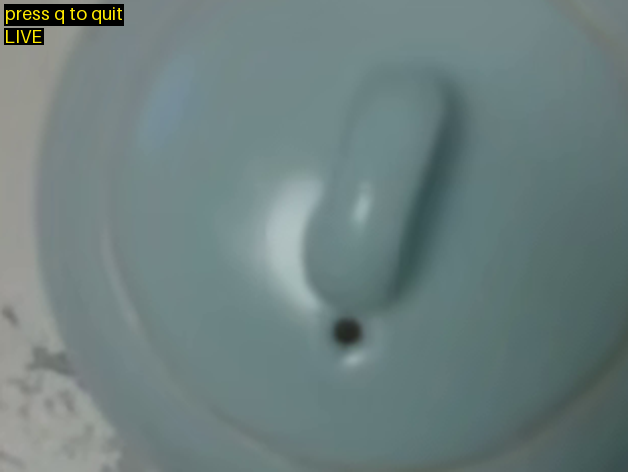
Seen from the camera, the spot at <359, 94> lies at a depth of 10.1 cm.
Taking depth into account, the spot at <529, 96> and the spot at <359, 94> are 1.5 cm apart.
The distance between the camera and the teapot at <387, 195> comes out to 9.5 cm.
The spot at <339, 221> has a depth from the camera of 9.6 cm.
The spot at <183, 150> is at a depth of 10.6 cm.
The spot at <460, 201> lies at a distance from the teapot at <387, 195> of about 0.8 cm.
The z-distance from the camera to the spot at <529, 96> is 10.3 cm.
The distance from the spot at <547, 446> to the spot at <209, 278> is 3.2 cm.
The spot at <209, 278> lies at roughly 10.3 cm from the camera.
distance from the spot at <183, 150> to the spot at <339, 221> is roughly 1.8 cm
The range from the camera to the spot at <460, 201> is 10.0 cm.
